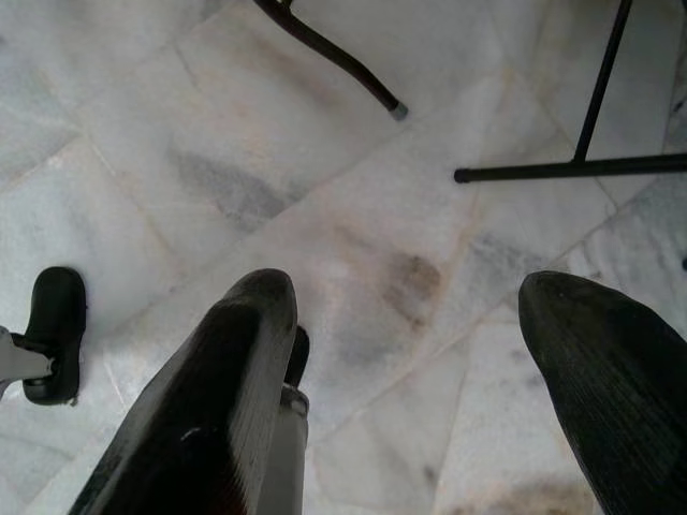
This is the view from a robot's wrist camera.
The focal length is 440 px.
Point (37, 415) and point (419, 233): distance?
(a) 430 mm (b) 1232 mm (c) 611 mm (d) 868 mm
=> c
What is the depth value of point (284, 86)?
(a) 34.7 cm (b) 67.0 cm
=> b
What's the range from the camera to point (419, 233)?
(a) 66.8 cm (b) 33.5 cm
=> a
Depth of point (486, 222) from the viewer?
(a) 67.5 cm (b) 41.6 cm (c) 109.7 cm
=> a
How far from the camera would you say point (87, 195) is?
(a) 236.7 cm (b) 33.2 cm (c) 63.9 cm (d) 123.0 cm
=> c
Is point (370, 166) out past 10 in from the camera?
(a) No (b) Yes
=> b
